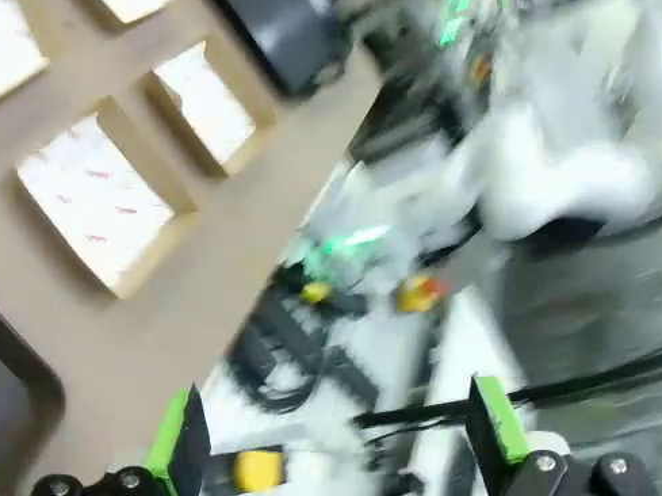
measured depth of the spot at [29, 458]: 26.8 cm.
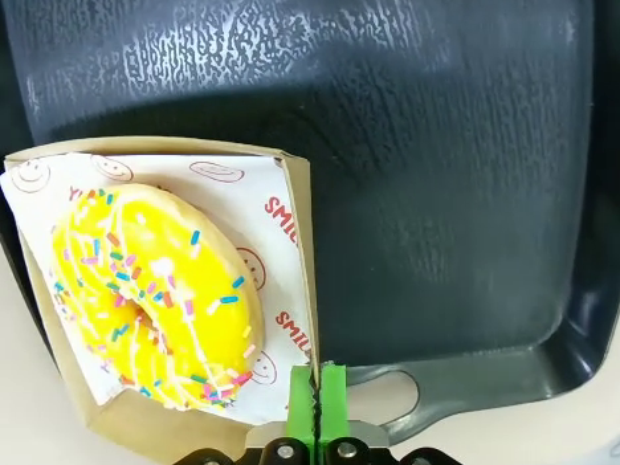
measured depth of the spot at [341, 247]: 21.5 cm.
